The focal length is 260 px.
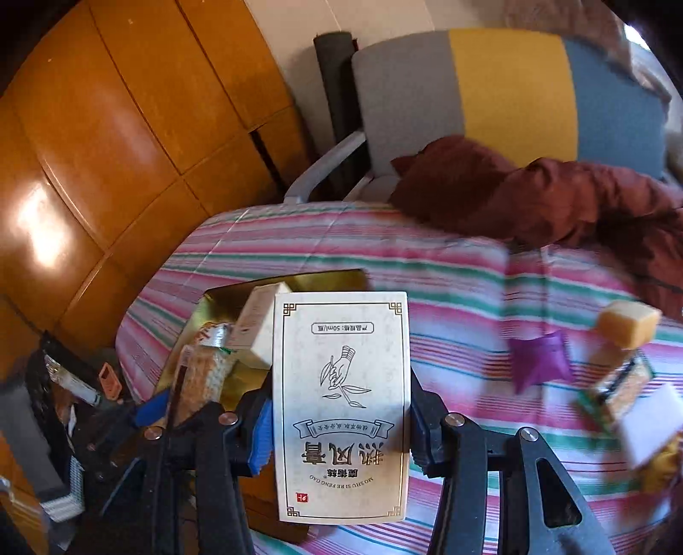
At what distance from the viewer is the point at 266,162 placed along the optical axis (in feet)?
3.525

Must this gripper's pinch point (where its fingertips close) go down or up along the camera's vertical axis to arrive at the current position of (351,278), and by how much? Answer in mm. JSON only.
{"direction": "up", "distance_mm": 59}

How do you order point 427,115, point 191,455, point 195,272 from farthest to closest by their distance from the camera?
point 427,115 → point 195,272 → point 191,455

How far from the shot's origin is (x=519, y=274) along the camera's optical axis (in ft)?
0.871

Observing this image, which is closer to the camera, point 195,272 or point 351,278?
point 351,278

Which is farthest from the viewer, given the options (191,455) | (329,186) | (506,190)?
(329,186)

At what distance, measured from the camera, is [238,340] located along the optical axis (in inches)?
11.08

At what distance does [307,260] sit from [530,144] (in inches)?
29.24

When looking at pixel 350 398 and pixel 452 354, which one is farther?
pixel 452 354

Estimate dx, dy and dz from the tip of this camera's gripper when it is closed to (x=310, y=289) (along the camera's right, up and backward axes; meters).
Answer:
(-0.038, 0.048, -0.196)

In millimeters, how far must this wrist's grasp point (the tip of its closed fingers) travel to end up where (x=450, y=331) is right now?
168

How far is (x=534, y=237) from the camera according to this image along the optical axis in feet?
0.829

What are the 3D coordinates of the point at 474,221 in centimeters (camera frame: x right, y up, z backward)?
(16.5, 9.5, -28.3)

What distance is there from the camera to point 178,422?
0.149 m

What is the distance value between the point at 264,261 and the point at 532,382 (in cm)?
44.3

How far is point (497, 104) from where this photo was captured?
19.90 inches

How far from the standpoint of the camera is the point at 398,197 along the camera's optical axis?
404 mm

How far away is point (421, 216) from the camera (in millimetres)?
366

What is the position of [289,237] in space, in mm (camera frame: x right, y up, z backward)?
(-95, 116, -481)

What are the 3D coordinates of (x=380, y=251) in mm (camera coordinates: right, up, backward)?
(57, 67, -365)

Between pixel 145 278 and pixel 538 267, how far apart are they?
1052mm

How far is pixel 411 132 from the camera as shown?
2.419ft

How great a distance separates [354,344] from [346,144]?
0.890 meters

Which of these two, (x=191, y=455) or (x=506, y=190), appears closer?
(x=191, y=455)

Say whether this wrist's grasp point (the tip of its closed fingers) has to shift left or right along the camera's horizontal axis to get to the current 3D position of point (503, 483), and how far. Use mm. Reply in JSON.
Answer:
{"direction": "right", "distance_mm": 52}

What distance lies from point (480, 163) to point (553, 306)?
0.195m

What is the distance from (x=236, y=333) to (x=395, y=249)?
9.34 inches
